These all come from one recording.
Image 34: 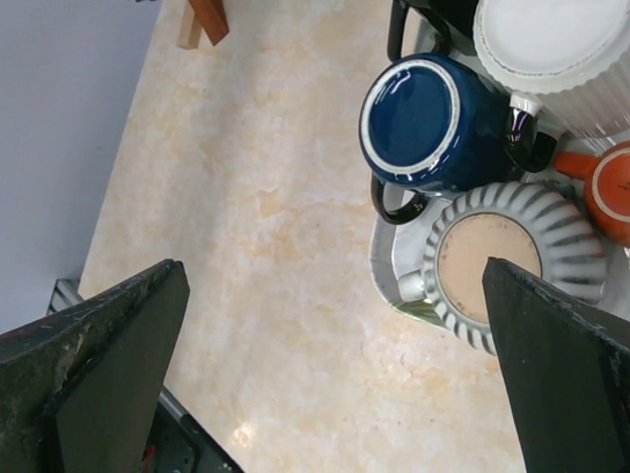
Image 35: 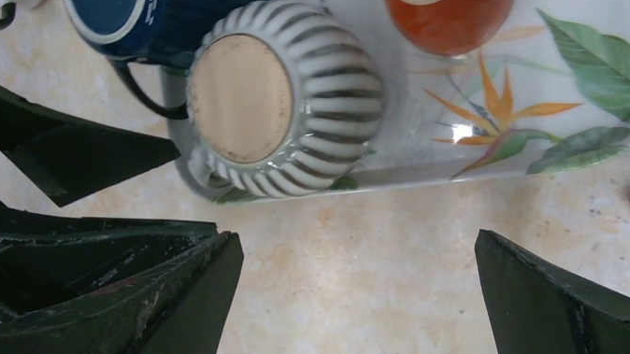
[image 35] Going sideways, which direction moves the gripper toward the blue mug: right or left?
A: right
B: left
B
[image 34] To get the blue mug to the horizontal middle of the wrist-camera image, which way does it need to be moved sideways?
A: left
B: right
A
